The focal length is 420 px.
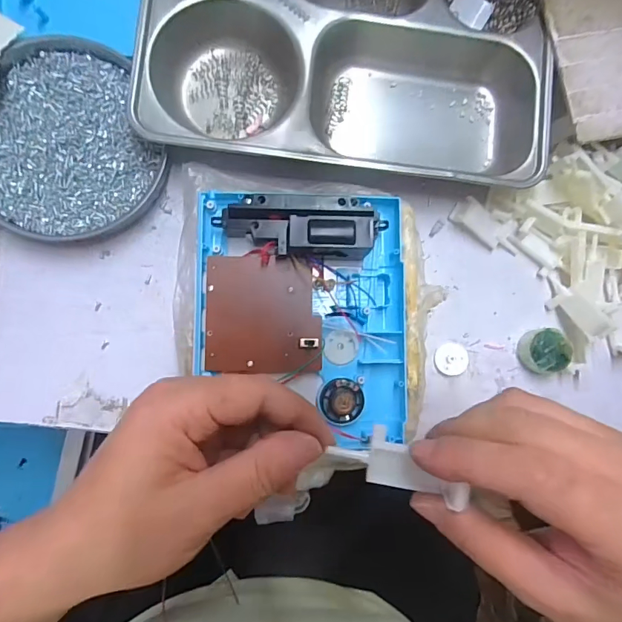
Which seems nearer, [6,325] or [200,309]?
[200,309]

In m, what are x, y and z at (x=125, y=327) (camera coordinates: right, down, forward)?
(-0.133, 0.012, 0.299)

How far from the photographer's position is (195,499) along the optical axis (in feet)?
0.540

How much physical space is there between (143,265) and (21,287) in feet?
0.281

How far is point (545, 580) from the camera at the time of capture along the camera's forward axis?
0.519 feet

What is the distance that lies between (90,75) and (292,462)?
0.963 feet

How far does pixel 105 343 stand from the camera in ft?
0.971

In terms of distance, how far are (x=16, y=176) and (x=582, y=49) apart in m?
0.402

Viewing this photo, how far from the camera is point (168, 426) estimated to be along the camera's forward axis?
0.167 meters

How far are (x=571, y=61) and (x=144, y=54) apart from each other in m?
0.292

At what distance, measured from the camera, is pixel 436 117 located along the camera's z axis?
0.326m

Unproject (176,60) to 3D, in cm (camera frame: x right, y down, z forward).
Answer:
(-9.3, -17.2, 28.6)

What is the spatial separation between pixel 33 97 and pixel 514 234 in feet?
1.189

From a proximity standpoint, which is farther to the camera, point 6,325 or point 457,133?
point 457,133

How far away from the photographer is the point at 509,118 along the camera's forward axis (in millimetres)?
309

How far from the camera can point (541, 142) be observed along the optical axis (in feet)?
0.948

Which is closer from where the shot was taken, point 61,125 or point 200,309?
point 200,309

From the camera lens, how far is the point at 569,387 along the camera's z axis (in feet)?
1.051

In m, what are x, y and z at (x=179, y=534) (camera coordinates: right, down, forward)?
(-0.052, 0.088, 0.163)

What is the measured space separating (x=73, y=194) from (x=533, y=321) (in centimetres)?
35.2

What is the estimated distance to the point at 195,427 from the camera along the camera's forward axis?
172 millimetres
